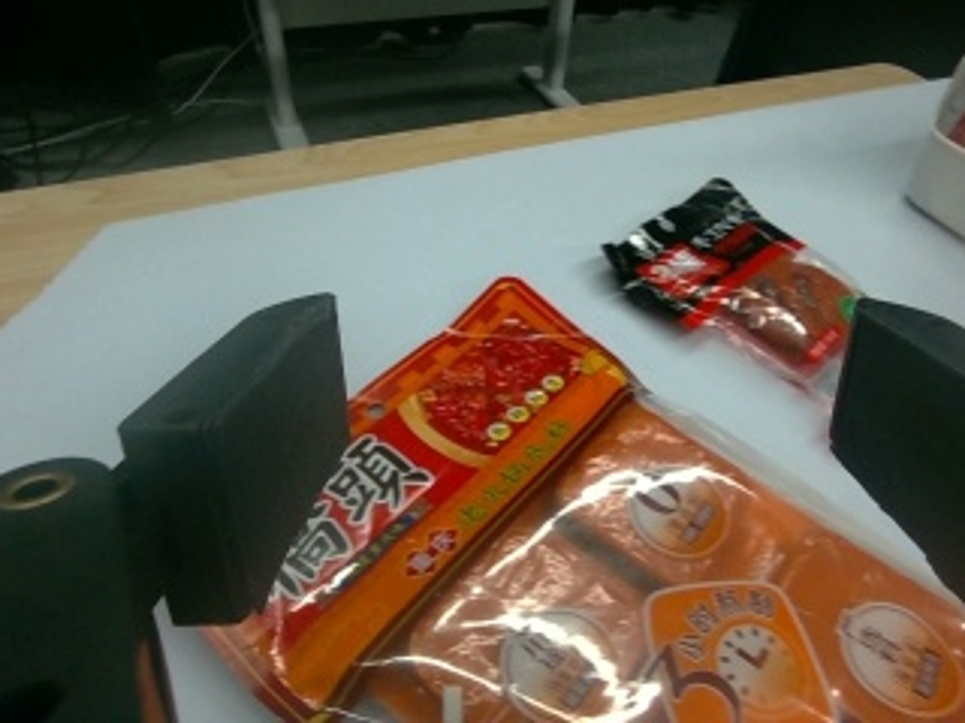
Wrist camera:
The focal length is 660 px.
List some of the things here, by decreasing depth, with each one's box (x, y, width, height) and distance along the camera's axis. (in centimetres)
- black and red snack packet: [603, 178, 256, 208], 34.3 cm
- red food package: [205, 280, 422, 437], 25.5 cm

